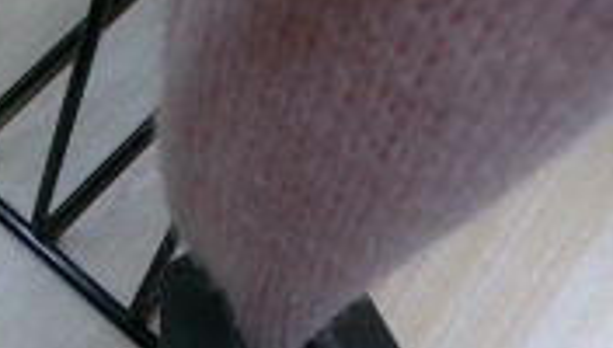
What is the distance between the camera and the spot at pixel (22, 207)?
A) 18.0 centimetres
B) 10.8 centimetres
A
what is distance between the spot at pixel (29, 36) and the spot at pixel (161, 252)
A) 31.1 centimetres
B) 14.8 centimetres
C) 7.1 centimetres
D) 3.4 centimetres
C
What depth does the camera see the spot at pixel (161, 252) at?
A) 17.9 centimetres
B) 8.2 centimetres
A
